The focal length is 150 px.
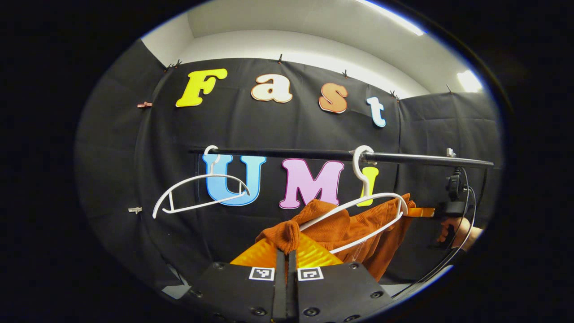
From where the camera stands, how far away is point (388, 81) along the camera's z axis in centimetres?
102.0

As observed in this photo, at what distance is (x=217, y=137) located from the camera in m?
0.684

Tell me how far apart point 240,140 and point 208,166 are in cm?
23.1

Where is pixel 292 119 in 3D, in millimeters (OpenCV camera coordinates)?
(35, -286, 756)

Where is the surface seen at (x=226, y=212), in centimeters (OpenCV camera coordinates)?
(-32.3, 29.7, 69.2)

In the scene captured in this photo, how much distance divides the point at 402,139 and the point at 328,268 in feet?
4.404

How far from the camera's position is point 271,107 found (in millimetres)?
733

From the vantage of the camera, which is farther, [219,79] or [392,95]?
[392,95]

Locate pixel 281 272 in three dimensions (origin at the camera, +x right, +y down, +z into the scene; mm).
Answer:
(-3, 87, 74)

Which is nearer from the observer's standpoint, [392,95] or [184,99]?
[184,99]

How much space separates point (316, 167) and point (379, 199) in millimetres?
598

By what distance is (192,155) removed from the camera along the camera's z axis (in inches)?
26.13

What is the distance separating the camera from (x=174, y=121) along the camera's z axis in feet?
2.056

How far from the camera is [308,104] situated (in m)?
0.776

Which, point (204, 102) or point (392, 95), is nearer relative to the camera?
point (204, 102)

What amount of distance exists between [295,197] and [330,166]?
26.8cm

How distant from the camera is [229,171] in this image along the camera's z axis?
0.692 meters

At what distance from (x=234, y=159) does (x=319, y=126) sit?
0.514 m

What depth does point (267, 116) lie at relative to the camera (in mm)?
730

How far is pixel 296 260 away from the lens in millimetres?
88

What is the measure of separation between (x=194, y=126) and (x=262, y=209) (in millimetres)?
643
